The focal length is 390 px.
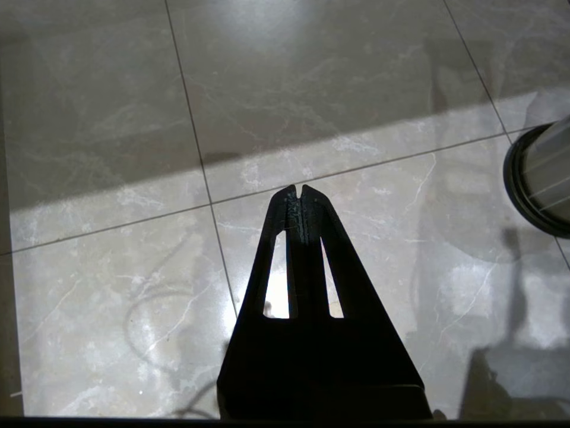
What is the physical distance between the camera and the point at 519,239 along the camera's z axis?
2.402ft

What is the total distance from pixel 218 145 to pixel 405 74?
42.3cm

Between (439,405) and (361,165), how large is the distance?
0.439m

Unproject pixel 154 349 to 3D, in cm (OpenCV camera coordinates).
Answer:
(-22.3, 22.8, 64.0)

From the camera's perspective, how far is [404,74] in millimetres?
835

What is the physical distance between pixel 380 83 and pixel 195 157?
16.30 inches

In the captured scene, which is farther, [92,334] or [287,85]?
[287,85]

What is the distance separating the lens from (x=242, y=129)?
776 mm

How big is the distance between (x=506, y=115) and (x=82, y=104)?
0.864m

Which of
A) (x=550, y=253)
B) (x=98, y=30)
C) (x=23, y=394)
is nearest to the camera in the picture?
(x=23, y=394)

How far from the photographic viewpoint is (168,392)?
0.622 m

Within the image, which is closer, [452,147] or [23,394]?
[23,394]

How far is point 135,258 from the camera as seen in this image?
68.4cm

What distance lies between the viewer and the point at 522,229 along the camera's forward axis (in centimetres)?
73.9

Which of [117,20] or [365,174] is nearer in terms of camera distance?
[365,174]

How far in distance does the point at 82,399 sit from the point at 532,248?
82.6 cm

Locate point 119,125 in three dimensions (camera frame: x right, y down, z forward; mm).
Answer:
(-335, -177, 763)

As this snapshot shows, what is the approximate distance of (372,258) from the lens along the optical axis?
27.95 inches

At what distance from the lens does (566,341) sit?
68.1 cm

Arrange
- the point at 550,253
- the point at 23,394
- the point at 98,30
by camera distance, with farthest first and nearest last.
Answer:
the point at 98,30 → the point at 550,253 → the point at 23,394

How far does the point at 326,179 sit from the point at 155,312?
395mm

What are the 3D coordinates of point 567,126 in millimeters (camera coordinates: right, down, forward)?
(457, -141, 655)

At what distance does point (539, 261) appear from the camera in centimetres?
72.2
